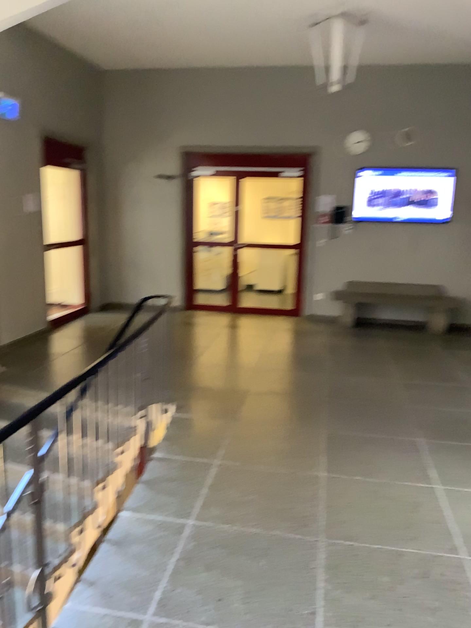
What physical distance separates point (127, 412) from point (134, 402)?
0.13m

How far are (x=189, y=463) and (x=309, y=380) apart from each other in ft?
6.25

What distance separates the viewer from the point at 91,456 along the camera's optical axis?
3.97 m

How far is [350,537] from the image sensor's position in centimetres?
262

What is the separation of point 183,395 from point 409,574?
2.48m

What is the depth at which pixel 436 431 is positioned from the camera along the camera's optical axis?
152 inches

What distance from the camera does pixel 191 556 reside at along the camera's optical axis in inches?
96.3

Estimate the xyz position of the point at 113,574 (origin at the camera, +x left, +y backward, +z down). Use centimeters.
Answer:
(54, -232, 118)

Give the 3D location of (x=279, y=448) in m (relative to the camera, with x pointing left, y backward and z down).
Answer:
(-0.31, -3.55, 0.96)

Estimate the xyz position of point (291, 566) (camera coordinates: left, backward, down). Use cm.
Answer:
(-26, -240, 119)

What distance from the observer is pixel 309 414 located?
13.6 ft

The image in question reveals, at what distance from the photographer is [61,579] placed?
2.02 metres

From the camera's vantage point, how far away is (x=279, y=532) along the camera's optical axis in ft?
8.67

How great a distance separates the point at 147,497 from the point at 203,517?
36 centimetres

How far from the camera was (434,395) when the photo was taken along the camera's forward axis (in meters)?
4.59

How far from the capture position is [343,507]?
2871 millimetres

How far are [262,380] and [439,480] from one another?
1998mm
